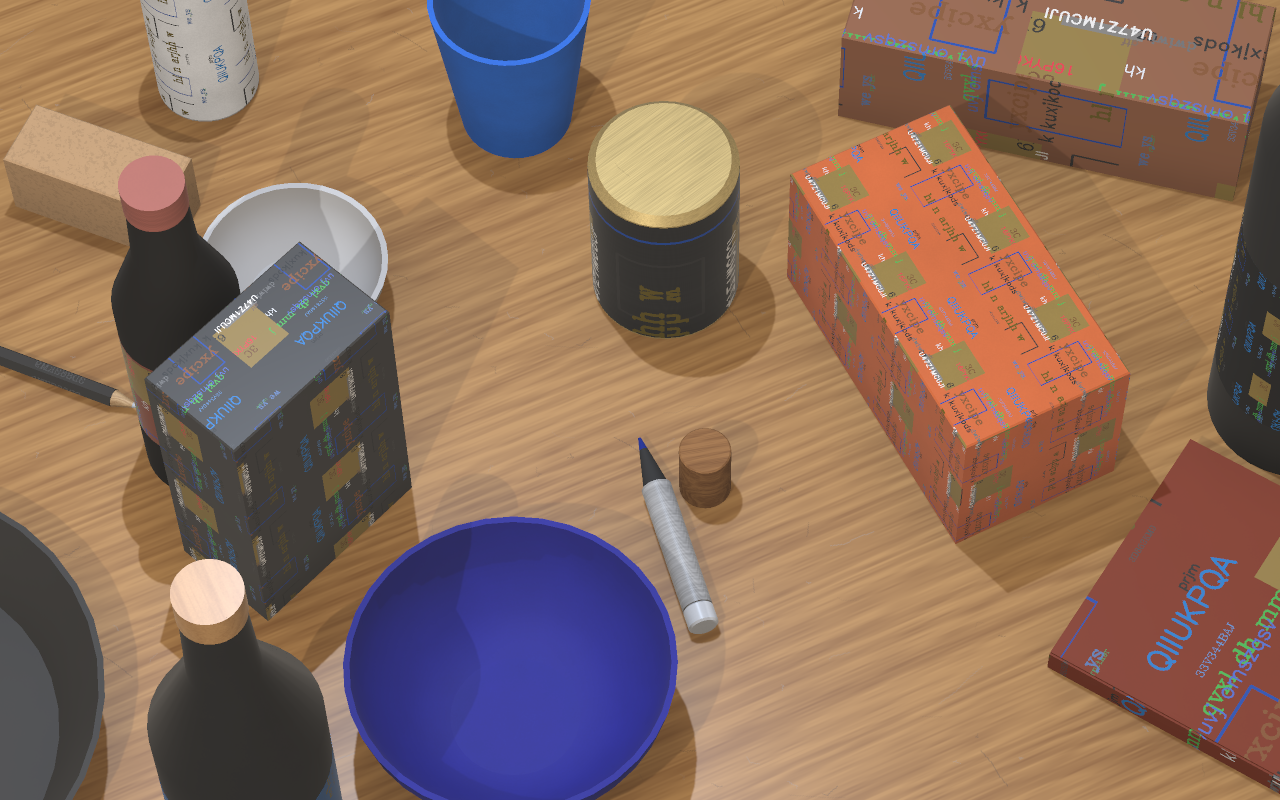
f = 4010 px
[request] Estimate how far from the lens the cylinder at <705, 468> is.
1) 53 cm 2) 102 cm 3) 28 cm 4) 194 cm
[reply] 4) 194 cm
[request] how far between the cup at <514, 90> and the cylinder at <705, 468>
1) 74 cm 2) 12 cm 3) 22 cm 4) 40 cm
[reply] 3) 22 cm
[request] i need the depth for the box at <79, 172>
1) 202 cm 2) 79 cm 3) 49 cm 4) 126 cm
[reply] 1) 202 cm
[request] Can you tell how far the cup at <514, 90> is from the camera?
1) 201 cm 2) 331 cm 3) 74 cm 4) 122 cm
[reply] 1) 201 cm
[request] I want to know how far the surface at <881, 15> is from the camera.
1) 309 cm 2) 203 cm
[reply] 2) 203 cm
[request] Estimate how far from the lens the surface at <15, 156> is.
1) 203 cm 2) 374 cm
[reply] 1) 203 cm
